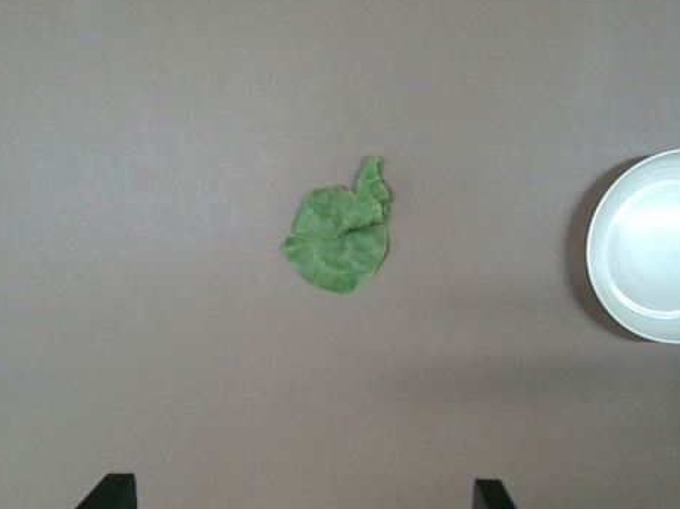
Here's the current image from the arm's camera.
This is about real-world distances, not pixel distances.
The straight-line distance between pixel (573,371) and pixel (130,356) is 48.0 cm.
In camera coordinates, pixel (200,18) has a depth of 59.7 cm.
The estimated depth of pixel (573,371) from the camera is 60.8 cm.
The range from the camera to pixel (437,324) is 60.7 cm.
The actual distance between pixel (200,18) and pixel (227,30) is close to 2.9 cm.
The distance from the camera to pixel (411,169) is 60.1 cm.
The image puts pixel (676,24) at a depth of 59.3 cm.
